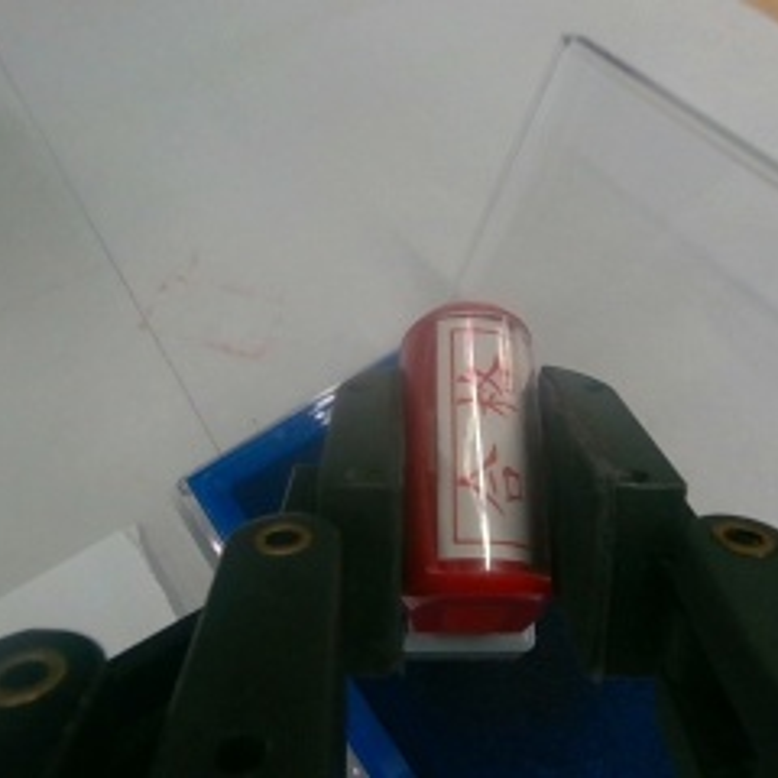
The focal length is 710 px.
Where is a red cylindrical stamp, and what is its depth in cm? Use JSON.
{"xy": [478, 581], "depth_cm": 8.4}
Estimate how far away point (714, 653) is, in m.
0.061
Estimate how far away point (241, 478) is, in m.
0.179
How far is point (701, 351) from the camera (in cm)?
21.6
